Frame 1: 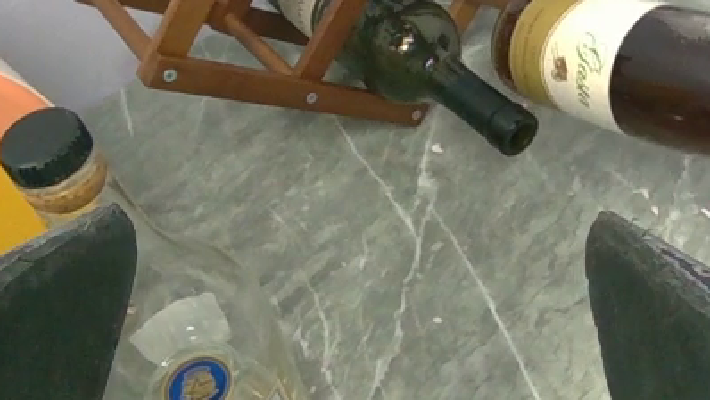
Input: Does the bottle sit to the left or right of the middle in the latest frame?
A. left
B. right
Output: B. right
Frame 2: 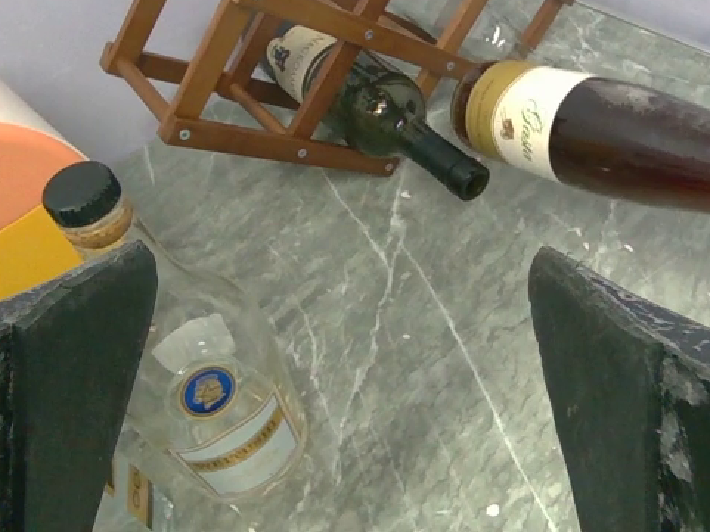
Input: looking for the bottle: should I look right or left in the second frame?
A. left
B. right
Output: B. right
